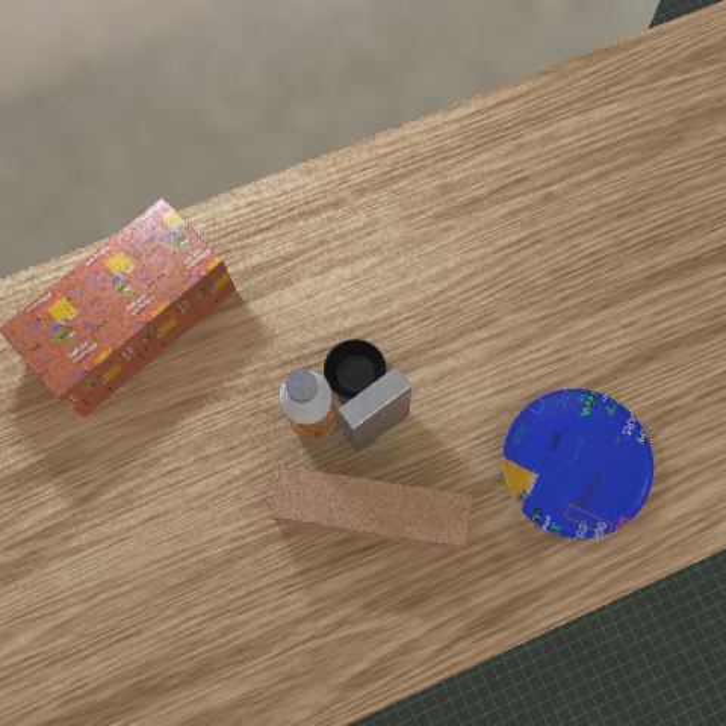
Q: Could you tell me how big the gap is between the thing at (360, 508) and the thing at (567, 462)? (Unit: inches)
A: around 1.7 inches
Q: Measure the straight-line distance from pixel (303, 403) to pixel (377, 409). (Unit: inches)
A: around 2.8 inches
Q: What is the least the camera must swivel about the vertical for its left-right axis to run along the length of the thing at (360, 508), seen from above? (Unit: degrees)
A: around 9°
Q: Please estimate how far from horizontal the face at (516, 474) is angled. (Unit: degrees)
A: around 21°
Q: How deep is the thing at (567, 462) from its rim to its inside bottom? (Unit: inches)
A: around 0.3 inches
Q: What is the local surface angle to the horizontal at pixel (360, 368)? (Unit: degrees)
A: around 0°
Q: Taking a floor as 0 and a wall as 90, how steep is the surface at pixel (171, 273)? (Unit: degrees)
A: around 0°
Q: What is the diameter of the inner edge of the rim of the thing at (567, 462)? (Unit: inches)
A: around 6.1 inches
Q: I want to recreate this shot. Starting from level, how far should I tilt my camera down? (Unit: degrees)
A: around 74°
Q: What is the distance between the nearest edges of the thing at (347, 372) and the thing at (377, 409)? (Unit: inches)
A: around 0.6 inches
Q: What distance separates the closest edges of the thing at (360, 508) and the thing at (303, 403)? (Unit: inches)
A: around 1.6 inches
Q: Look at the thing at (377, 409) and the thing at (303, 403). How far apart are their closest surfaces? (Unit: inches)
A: around 0.5 inches
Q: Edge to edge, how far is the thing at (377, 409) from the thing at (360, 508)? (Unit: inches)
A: around 1.3 inches
